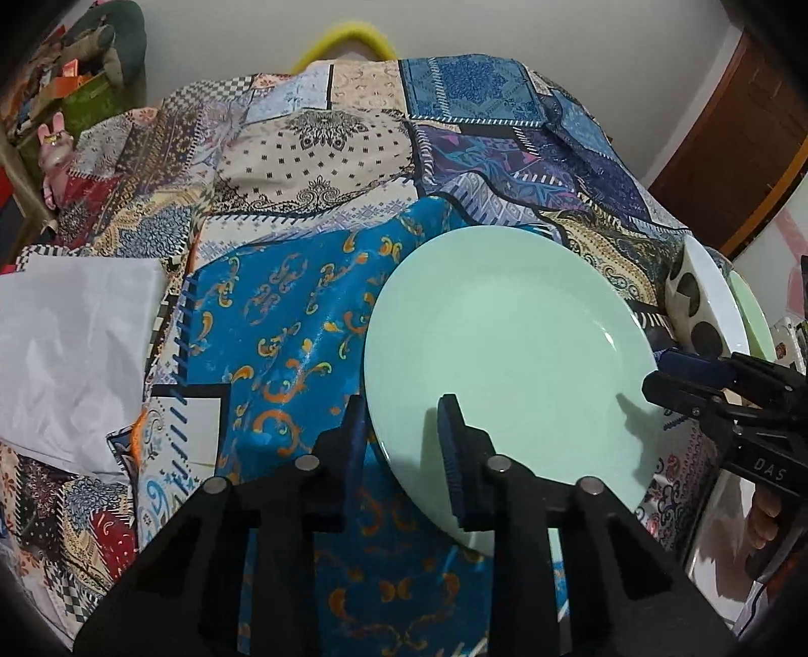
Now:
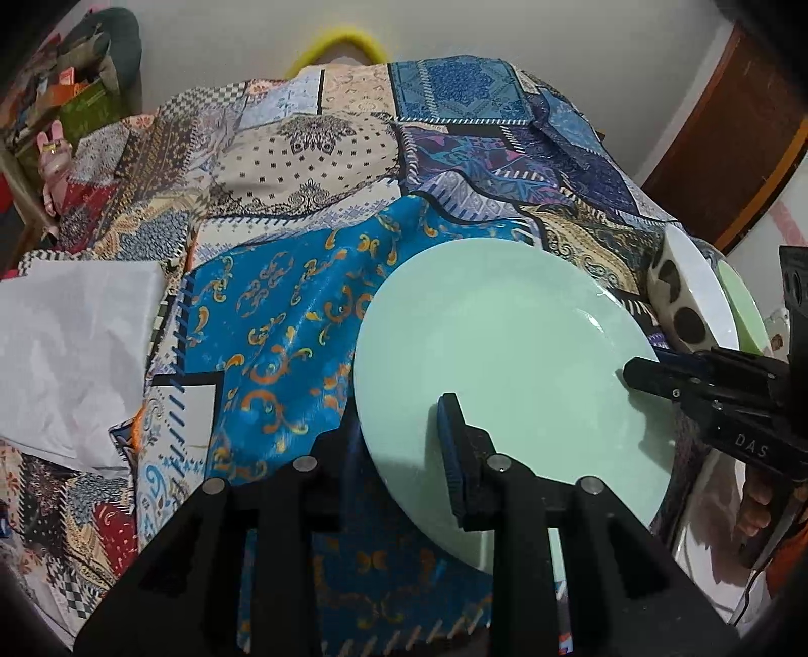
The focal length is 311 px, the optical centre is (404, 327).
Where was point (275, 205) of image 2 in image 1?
[283, 203]
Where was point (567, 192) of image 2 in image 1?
[584, 198]
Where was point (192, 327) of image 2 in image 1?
[195, 333]
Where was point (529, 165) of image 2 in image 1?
[546, 169]
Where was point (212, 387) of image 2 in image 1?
[218, 400]
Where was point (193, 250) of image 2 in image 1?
[195, 248]
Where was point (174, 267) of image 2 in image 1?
[176, 265]
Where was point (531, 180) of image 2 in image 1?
[549, 184]
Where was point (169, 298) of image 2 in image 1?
[170, 299]
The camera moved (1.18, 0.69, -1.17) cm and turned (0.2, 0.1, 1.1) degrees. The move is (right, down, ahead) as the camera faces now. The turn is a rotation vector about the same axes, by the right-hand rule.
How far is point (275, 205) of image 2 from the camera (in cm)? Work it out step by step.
In image 1: (283, 203)
Lens distortion: too large to triangulate
Depth by eye ≈ 30.7 cm
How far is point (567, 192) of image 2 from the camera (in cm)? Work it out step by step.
In image 1: (584, 198)
Lens distortion: too large to triangulate
Depth by eye ≈ 29.3 cm
